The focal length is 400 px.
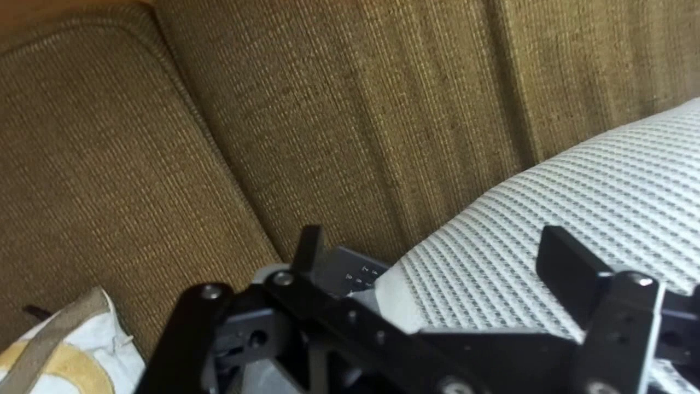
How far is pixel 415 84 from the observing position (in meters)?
0.32

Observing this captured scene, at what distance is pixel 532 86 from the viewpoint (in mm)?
326

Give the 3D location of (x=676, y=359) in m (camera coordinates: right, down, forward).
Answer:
(0.092, 0.046, 0.114)

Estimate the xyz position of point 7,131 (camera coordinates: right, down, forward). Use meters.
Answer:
(-0.259, -0.050, 0.302)

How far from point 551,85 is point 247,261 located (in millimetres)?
297

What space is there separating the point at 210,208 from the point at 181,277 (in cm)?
6.5

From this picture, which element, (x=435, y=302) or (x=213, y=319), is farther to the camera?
(x=435, y=302)

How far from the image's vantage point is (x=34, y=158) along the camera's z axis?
307mm

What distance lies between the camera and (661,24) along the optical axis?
0.33 metres

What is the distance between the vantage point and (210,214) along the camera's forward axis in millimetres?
340

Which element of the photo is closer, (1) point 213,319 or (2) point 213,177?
(1) point 213,319

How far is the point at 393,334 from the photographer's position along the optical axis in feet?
0.28

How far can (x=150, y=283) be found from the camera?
338 millimetres

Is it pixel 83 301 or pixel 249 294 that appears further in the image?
pixel 83 301

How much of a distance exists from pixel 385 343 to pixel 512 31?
30.0 centimetres

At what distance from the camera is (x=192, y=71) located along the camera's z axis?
32.7 centimetres

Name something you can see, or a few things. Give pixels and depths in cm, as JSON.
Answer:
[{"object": "black remote", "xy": [350, 268], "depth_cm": 35.5}]

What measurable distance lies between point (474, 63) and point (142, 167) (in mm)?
278
